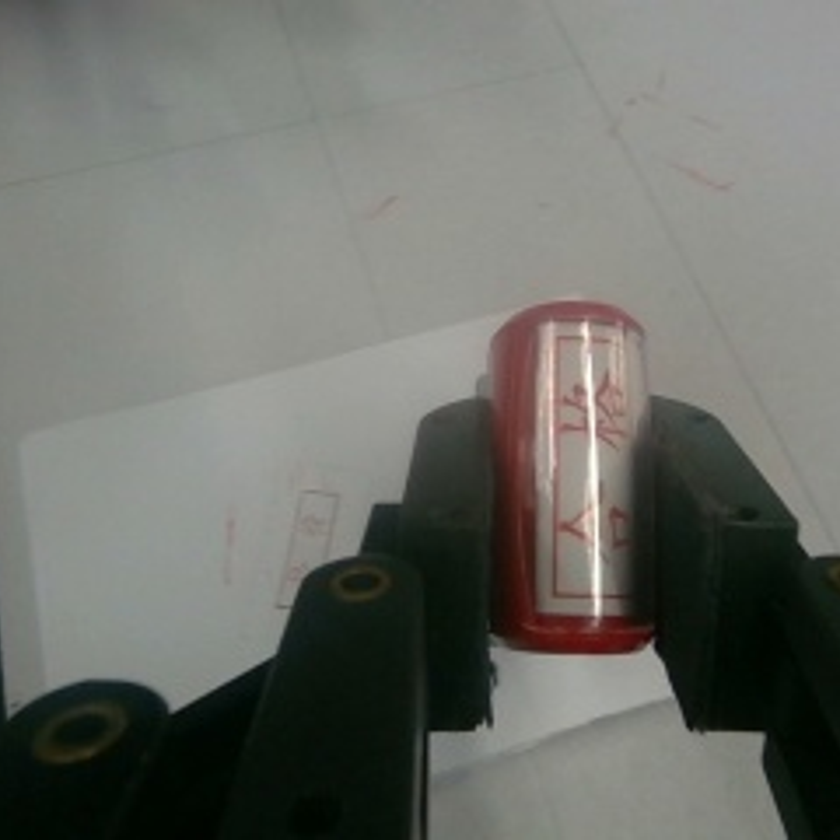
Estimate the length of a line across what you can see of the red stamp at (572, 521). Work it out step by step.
Physical size ≈ 4.4 cm
Opposite edges: (569, 302), (574, 652)
Size in pixels = sqrt((574 - 569)^2 + (652 - 302)^2) = 350 px
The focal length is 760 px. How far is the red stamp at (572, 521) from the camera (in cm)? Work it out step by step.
Distance = focal length * physical size / size in pixels = 760 * 4.4 / 350 = 9.6 cm
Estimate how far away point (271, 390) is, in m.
0.199
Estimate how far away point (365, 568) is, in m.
0.073
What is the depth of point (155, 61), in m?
0.249
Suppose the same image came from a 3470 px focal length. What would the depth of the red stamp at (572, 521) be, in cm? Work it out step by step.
Distance = focal length * physical size / size in pixels = 3470 * 4.4 / 350 = 43.6 cm
